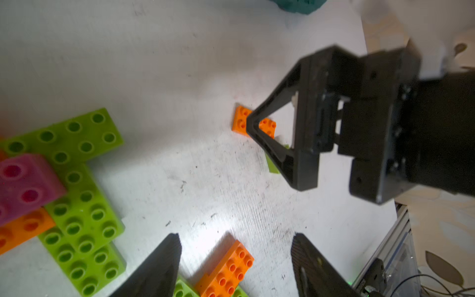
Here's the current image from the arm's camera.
Looking through the camera, the orange brick at pixel (216,285) is about 7.1 in away.
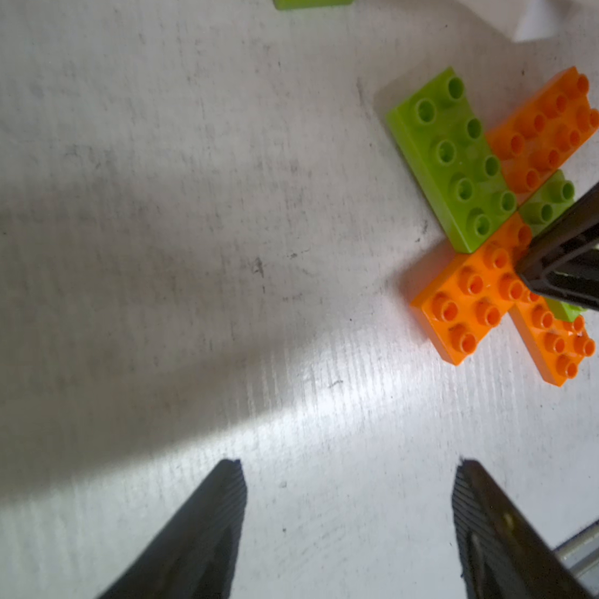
Looking through the camera, the orange brick at pixel (537,138) is about 6.4 in away.
